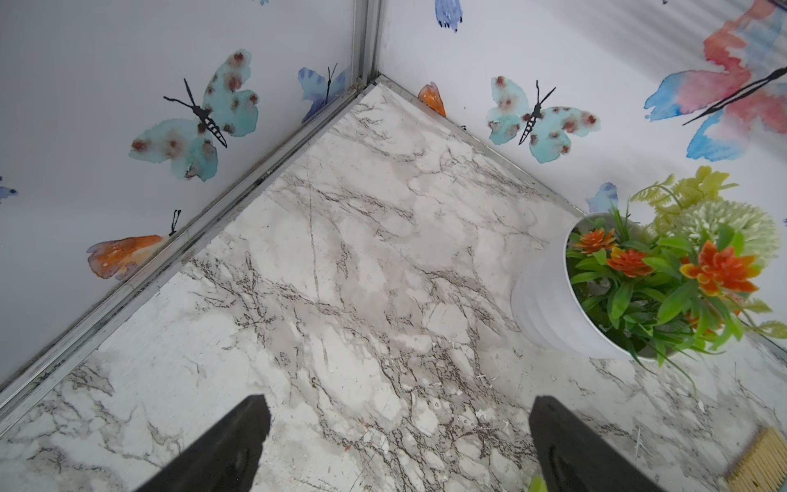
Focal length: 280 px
The lateral shift required before the jaws line up with the plant at (553, 306) is 14.4 centimeters to the right.
The camera's distance to the plant at (553, 306) comes out to 25.3 centimeters.
